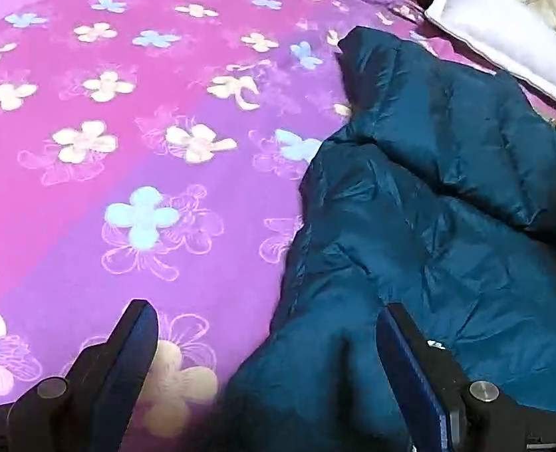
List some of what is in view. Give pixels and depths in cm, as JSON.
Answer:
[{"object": "bed", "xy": [5, 110], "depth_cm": 22.5}]

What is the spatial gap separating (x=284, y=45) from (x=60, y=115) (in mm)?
237

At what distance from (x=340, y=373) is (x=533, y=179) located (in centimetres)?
21.6

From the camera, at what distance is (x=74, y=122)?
0.771 feet

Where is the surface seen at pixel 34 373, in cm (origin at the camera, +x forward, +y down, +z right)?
(13.6, 6.0, -9.7)

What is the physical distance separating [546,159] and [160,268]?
0.297m

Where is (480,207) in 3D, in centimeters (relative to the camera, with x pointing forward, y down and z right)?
(23.8, -1.1, 12.9)

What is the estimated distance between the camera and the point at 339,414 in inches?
5.43

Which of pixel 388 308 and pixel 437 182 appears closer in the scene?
pixel 388 308

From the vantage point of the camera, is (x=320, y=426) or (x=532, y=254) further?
(x=532, y=254)

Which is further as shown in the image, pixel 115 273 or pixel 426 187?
pixel 426 187

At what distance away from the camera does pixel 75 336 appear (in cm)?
15.3

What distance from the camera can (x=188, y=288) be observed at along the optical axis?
0.185 meters

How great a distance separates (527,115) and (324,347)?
31.6cm

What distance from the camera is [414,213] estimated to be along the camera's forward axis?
0.689ft

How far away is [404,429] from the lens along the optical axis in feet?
0.464

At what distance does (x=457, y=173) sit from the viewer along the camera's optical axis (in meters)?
0.237

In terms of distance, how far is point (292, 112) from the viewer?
0.997 ft
